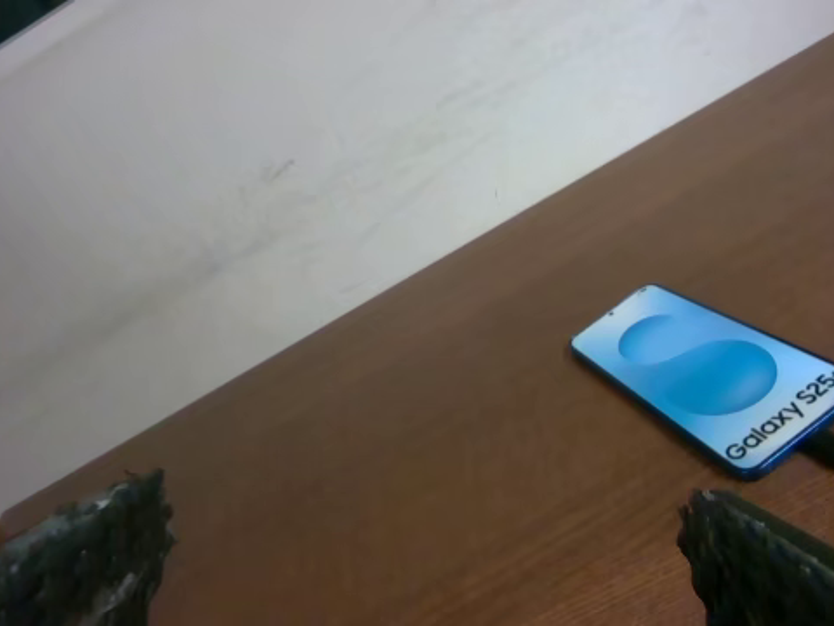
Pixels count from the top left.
[request] Is the phone near [739, 388] on the gripper's right or left side? Use a full sentence.
[reply] Horizontally, the phone near [739, 388] is offset from the gripper to the right.
[request] After going 300 mm forward, am I still short of the phone near [739, 388]? Return a boolean.
[reply] False
